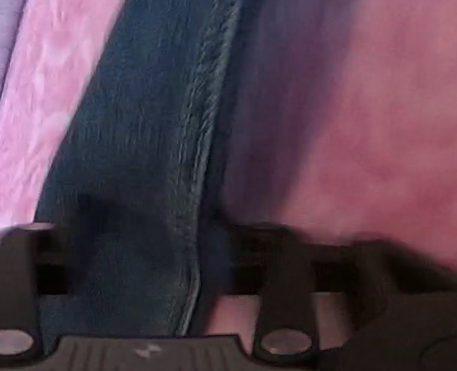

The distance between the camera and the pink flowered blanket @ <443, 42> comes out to 10.2 centimeters.
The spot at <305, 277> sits 8.8 centimeters from the camera.
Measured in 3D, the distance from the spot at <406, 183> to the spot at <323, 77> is 4.2 centimeters.
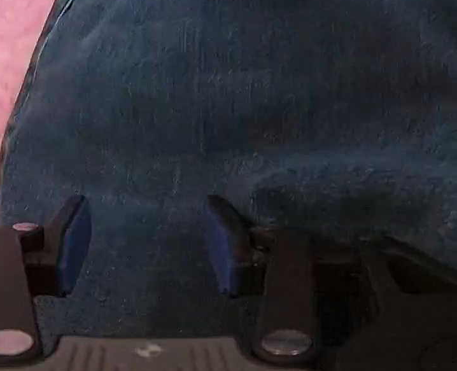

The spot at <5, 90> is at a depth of 29.2 centimeters.
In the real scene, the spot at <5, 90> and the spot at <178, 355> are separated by 28.1 centimeters, point to point.
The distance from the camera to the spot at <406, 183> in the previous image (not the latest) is 10.9 centimeters.
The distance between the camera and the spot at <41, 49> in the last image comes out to 24.1 centimeters.
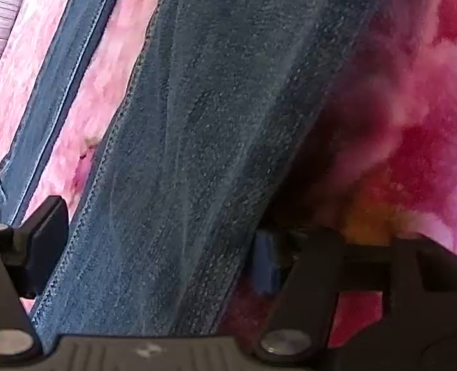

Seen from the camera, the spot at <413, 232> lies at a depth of 12.8 centimeters.
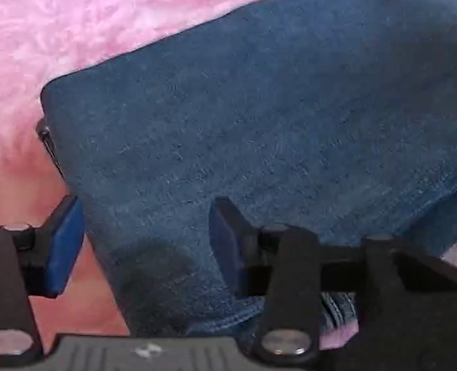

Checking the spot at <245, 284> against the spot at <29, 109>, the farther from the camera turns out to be the spot at <29, 109>.
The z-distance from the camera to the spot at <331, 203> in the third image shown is 14.1 centimeters.
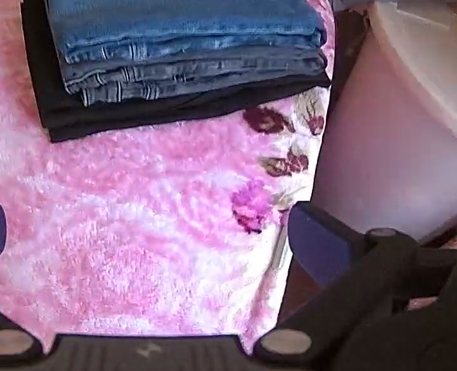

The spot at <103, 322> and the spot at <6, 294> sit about 9.5 centimeters from each other.
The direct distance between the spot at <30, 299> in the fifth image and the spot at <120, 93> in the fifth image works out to 24.0 centimeters.
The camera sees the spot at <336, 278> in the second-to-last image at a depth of 10.0 centimeters.
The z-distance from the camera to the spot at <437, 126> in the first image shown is 10.3 centimeters.
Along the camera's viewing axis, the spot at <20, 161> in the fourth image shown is 34.9 centimeters out.
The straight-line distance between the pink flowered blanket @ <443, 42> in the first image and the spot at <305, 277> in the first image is 6.3 centimeters.
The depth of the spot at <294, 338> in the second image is 7.1 centimeters.
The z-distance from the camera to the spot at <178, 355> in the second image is 6.6 centimeters.
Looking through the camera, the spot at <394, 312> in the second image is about 7.4 centimeters away.
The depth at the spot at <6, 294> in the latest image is 41.1 centimeters.
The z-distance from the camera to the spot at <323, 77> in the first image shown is 13.3 centimeters.
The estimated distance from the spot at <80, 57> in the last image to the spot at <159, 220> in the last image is 18.7 centimeters.
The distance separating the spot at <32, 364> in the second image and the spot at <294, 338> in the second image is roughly 3.8 centimeters.
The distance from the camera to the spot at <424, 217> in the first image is 10.4 centimeters.
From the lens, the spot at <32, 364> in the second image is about 6.1 centimeters away.
